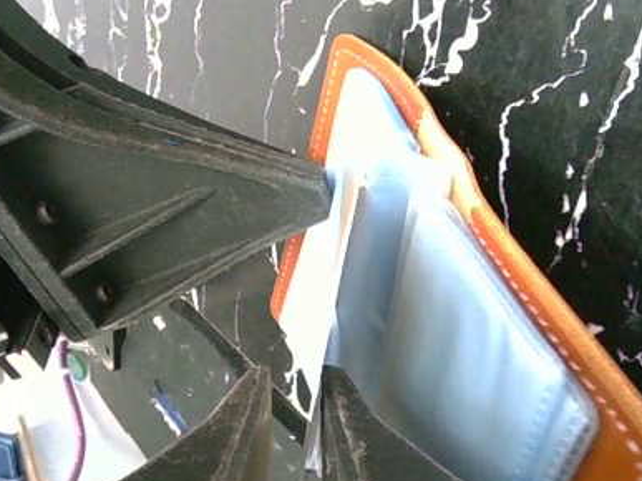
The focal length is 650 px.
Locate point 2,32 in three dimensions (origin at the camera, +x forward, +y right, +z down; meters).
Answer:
(0.170, -0.083, -0.054)

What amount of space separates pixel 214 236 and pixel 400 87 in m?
0.067

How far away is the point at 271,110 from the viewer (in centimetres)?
23.0

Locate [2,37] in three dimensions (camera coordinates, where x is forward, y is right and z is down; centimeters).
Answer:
(17.0, -8.3, -5.2)

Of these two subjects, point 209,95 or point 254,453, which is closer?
point 254,453

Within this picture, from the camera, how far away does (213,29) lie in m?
0.251

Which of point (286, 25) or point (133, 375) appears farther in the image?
point (133, 375)

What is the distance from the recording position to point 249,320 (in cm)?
26.5

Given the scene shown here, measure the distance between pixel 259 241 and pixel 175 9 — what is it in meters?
0.127

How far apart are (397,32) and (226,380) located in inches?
7.08

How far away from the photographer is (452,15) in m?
0.165

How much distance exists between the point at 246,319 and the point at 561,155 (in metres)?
0.156

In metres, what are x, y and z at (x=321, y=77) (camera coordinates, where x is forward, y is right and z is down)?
(0.207, 0.000, -0.050)

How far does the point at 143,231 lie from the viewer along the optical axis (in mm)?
181

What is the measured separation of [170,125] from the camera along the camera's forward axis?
184 millimetres

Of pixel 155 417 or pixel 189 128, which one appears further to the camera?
pixel 155 417

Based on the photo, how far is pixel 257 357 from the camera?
0.266 metres

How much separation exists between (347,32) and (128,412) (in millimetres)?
298

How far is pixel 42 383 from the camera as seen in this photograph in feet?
1.925

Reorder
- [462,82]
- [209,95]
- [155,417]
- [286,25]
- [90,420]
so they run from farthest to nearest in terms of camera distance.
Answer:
[90,420], [155,417], [209,95], [286,25], [462,82]

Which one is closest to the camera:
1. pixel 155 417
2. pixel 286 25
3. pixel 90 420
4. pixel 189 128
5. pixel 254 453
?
pixel 254 453

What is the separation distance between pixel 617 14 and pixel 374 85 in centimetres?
6.5

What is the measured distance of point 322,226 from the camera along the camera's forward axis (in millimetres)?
202
